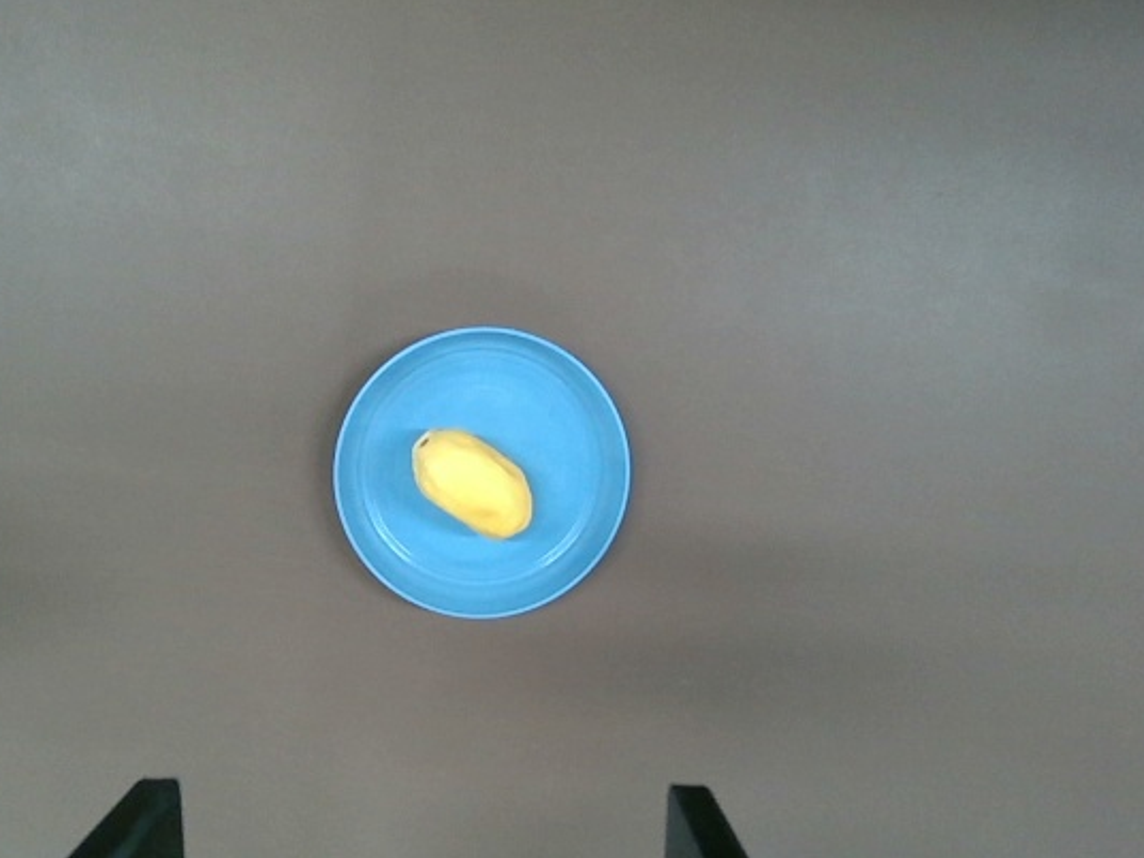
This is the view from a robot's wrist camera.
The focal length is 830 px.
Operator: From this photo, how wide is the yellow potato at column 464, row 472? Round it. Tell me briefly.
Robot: I'd put it at 5 cm.
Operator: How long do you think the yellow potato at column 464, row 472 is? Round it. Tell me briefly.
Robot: Best guess, 9 cm.
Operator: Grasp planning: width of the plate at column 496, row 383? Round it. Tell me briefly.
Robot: 20 cm wide.
